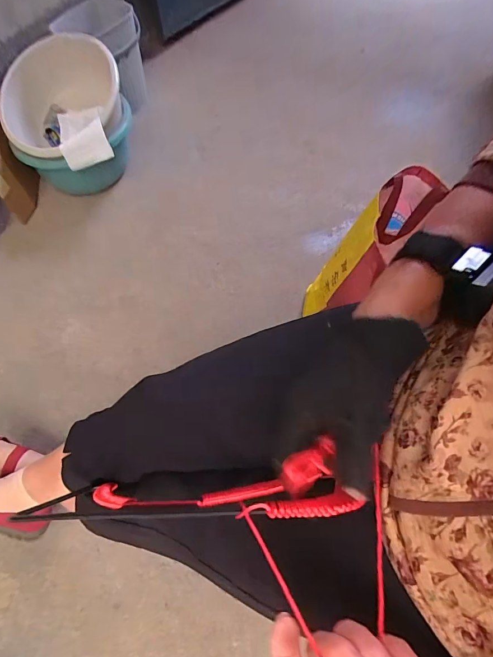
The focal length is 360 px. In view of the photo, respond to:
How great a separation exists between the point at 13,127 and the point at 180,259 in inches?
20.83

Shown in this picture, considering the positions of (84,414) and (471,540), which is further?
(84,414)

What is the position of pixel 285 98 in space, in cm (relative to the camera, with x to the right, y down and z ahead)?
(9.8, -63.3, 113.5)

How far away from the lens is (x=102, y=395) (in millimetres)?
826

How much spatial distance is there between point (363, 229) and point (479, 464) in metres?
0.594

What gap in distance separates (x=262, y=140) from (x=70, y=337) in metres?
0.812

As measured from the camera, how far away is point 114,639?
0.566 meters

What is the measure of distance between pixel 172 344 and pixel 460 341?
71.7cm

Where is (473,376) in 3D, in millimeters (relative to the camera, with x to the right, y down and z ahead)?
(139, 32, 236)

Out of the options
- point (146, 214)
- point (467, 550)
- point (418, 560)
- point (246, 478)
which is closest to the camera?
point (467, 550)

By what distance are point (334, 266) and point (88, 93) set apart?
88.0 cm

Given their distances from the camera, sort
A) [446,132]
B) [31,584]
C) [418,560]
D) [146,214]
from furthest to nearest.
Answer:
[446,132], [146,214], [31,584], [418,560]

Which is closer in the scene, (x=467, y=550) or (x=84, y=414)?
(x=467, y=550)

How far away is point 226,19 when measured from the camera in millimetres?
1463

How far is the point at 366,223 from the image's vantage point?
29.26 inches

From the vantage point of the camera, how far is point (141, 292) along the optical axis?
958 mm

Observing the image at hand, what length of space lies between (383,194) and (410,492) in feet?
2.076

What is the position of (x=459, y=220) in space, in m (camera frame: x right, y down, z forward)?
(0.162, -0.080, 0.311)

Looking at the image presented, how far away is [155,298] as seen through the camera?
94.6 centimetres

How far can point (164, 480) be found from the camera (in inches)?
15.89

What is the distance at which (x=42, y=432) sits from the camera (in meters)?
0.762

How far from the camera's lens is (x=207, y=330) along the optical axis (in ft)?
3.011

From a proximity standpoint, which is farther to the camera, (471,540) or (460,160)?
(460,160)
